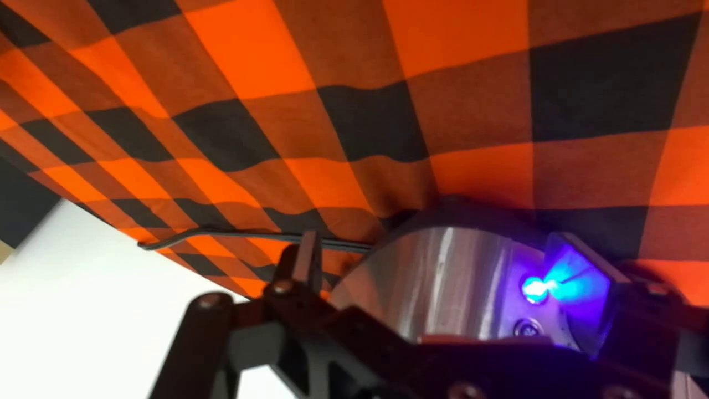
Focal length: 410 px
the blue light range from camera:
0.149 m
the surface at <41, 22> distance from lens:
0.173 m
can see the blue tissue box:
No
farther from viewpoint the surface at <653, 53> vs the surface at <682, 190>:
The surface at <682, 190>
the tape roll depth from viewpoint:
Not in the image
